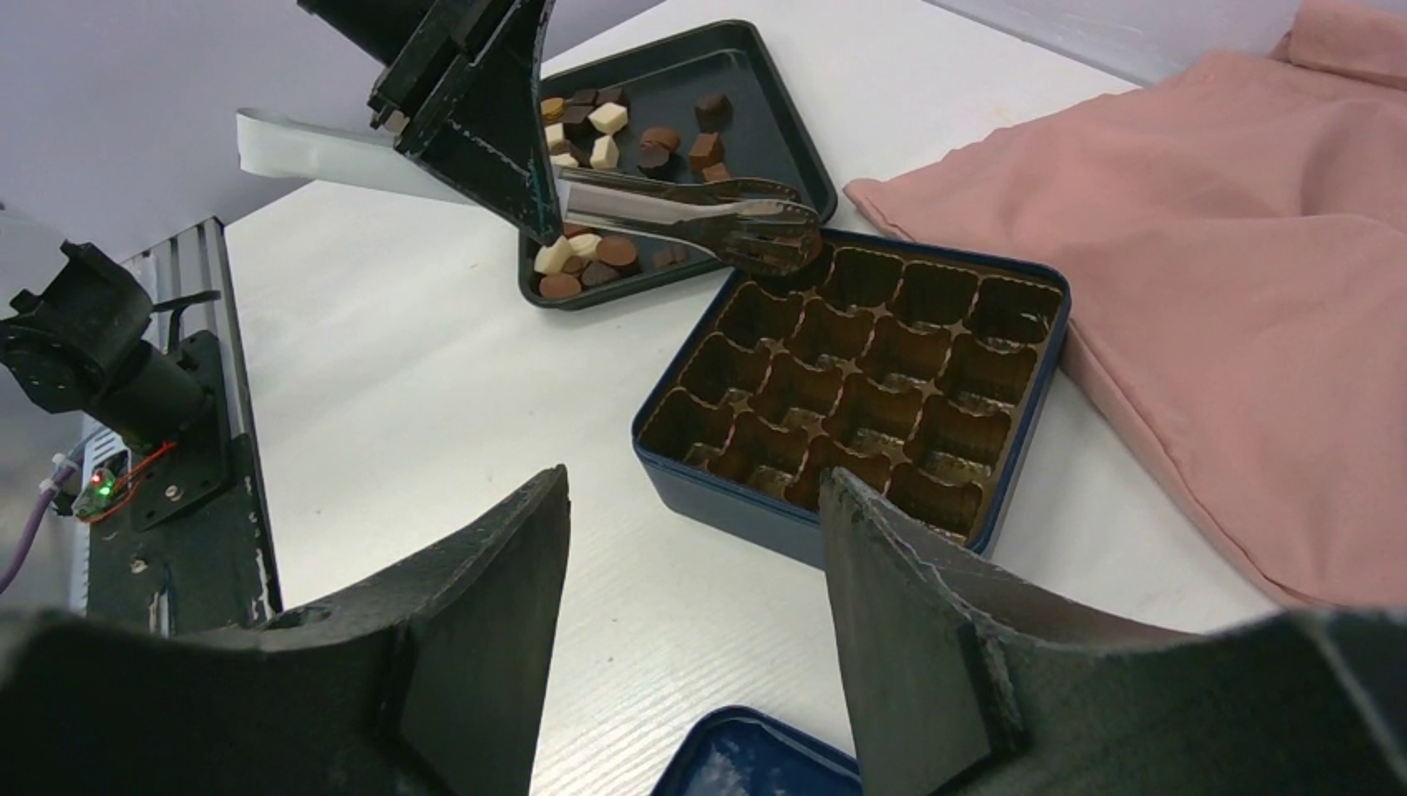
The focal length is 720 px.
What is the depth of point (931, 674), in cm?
7.8
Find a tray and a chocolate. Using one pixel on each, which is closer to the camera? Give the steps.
Tray: pixel (866, 365), depth ≈ 39.4 cm
Chocolate: pixel (705, 153), depth ≈ 58.9 cm
Compare the depths: 39.4 < 58.9
Answer: tray
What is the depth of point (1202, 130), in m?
0.424
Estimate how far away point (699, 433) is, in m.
0.402
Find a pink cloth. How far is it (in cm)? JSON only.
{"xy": [1203, 191], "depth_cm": 40.4}
